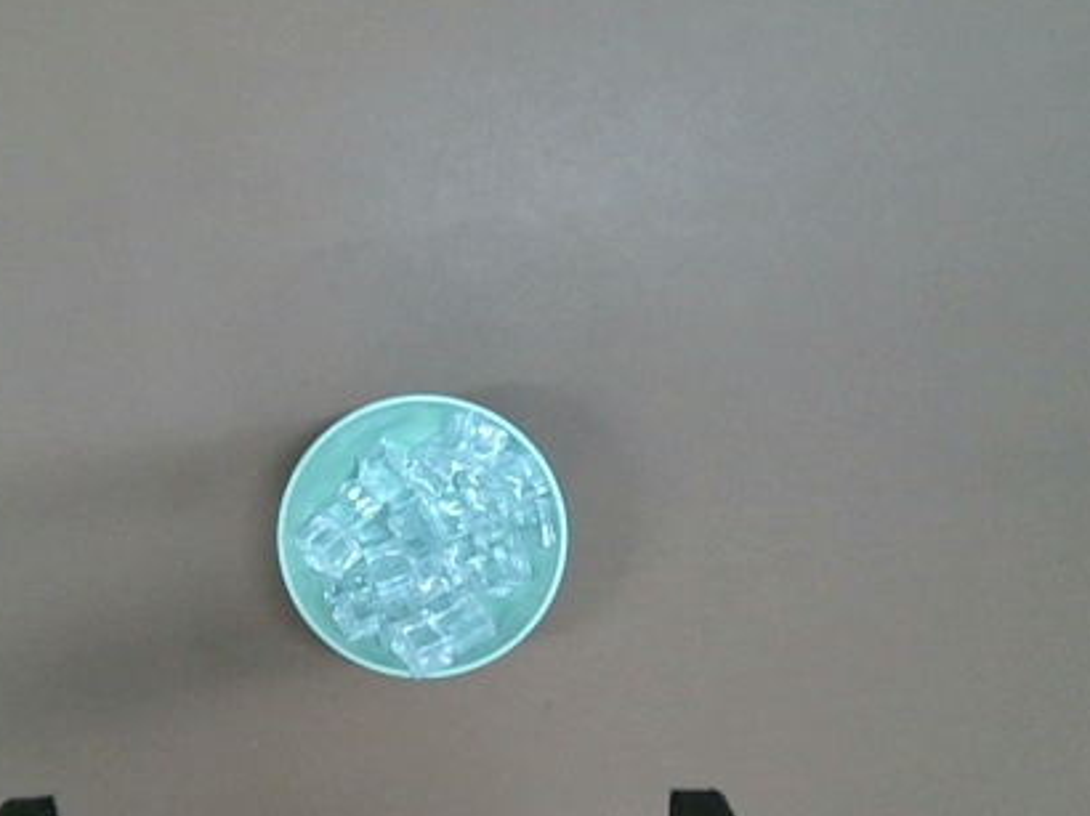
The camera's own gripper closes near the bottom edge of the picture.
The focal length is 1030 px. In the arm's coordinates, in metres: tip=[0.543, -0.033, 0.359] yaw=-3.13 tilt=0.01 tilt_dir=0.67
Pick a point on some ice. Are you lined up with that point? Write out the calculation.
Ice: pixel (429, 538)
Spot straight below the gripper: (410, 482)
Offset right in the picture ≈ 0.008 m
Offset up in the picture ≈ -0.026 m
Picture right, in the arm's axes = (cos(yaw), sin(yaw)) = (cos(-3.13), sin(-3.13)) = (-1.000, -0.012)
Picture up, in the arm's axes = (-sin(yaw), cos(yaw)) = (0.012, -1.000)
Move = offset right * picture right + offset up * picture up = 0.008 * (-1.000, -0.012) + (-0.026) * (0.012, -1.000) = (-0.008, 0.026) m
Target = tip + move = (0.543, -0.033) + (-0.008, 0.026) = (0.535, -0.007) m
Distance to move = sqrt((-0.008)^2 + 0.026^2) = 0.027 m
Lined up (within 0.02 m)? 0.027 >= 0.02, so no
